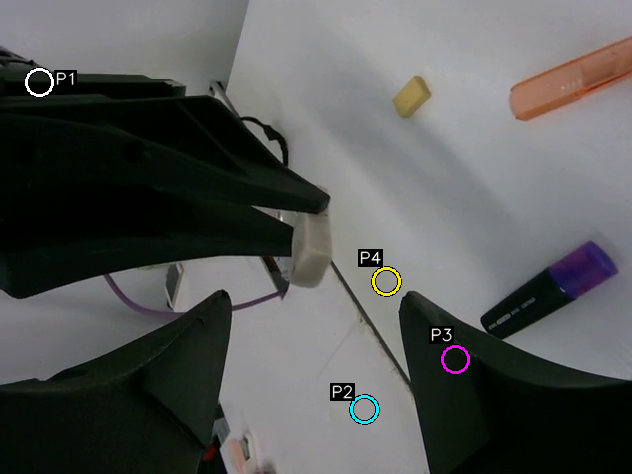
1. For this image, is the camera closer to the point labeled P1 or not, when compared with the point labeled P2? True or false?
true
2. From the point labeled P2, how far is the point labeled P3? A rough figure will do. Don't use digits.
four hundred millimetres
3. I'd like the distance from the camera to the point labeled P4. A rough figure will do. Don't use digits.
four hundred fourteen millimetres
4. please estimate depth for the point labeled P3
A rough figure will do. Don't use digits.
eighty-nine millimetres
